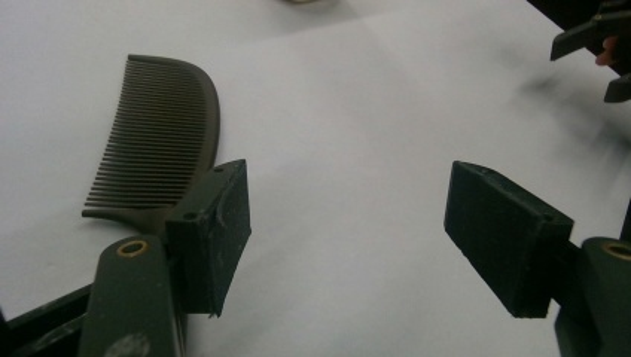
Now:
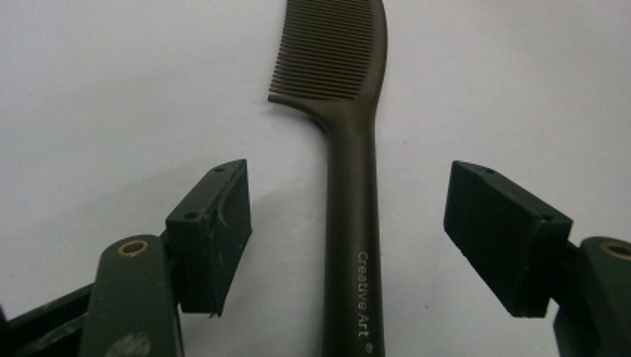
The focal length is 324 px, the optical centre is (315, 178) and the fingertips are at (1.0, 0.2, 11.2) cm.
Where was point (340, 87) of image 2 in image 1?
[163, 191]
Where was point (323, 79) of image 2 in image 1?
[147, 185]
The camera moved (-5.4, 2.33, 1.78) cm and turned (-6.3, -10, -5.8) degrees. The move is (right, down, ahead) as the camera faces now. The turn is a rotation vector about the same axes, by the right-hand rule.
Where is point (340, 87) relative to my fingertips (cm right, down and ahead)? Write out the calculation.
Match in image 1: (163, 191)
Lens distortion: small
Corrected for the turn = (163, 191) rotated by (6.3, 10, 5.8) degrees = (228, 144)
Parallax in x = 228 - 340 = -112 px
Pixels from centre = 228 - 315 = -87 px
Depth = (focal length * move right - pixels from centre * move ahead) / parallax = (324 * (-5.4) - (-87) * 1.78) / (-112) = (-1749.6 - (-154.86)) / (-112) = -1594.74 / (-112) = 14.2 cm
Right of the camera = (x - centre x) * depth / focal length = (340 - 315) * 14.2 / 324 = 1.1 cm
Down from the camera = (y - centre y) * depth / focal length = (87 - 178) * 14.2 / 324 = -4.0 cm
Offset = (right, down, depth) - fingertips = (1.1, -4.0, 14.2) - (1.0, 0.2, 11.2) = (0.1, -4.2, 3.0) cm
Would closing now pinch that exact spot? no
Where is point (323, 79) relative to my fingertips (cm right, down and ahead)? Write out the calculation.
Match in image 1: (147, 185)
Lens distortion: small
Corrected for the turn = (147, 185) rotated by (6.3, 10, 5.8) degrees = (214, 137)
Parallax in x = 214 - 323 = -109 px
Pixels from centre = 214 - 315 = -101 px
Depth = (focal length * move right - pixels from centre * move ahead) / parallax = (324 * (-5.4) - (-101) * 1.78) / (-109) = (-1749.6 - (-179.78)) / (-109) = -1569.82 / (-109) = 14.4 cm
Right of the camera = (x - centre x) * depth / focal length = (323 - 315) * 14.4 / 324 = 0.4 cm
Down from the camera = (y - centre y) * depth / focal length = (79 - 178) * 14.4 / 324 = -4.4 cm
Offset = (right, down, depth) - fingertips = (0.4, -4.4, 14.4) - (1.0, 0.2, 11.2) = (-0.6, -4.6, 3.2) cm
Would closing now pinch that exact spot? no
